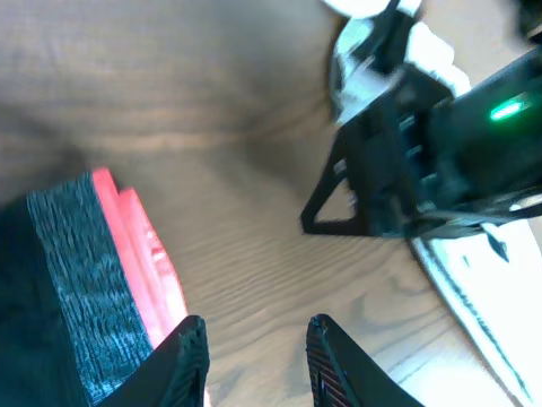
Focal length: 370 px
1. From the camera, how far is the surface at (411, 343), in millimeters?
Roughly 393 millimeters
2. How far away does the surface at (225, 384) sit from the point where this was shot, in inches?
Roughly 10.4 inches
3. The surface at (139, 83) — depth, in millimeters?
Roughly 312 millimeters
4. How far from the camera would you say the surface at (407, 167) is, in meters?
Roughly 0.170 meters
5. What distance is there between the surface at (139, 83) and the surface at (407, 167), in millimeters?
Roughly 243 millimeters
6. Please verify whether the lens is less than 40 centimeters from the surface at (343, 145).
Yes
